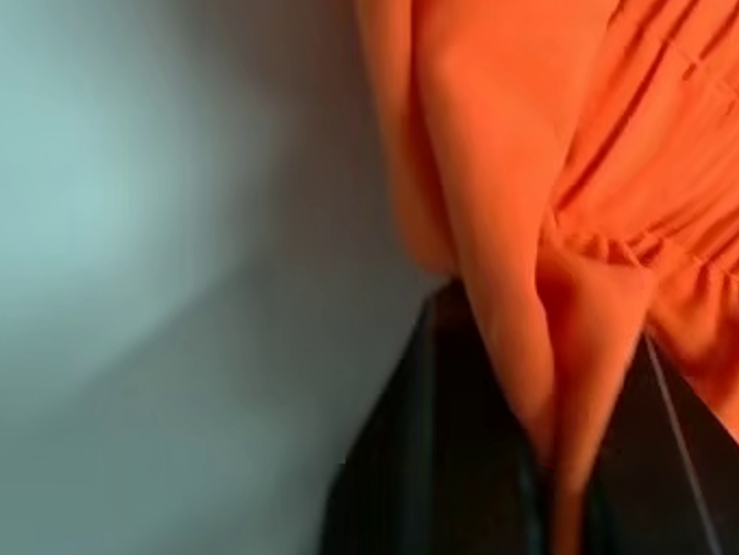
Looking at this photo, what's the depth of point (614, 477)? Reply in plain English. The z-distance from the camera to point (614, 477) is 2.4 inches.
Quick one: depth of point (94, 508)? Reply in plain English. In camera coordinates, point (94, 508) has a depth of 3.5 inches.
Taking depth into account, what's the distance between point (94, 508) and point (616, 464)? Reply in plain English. Measured point to point, point (94, 508) and point (616, 464) are 2.1 inches apart.
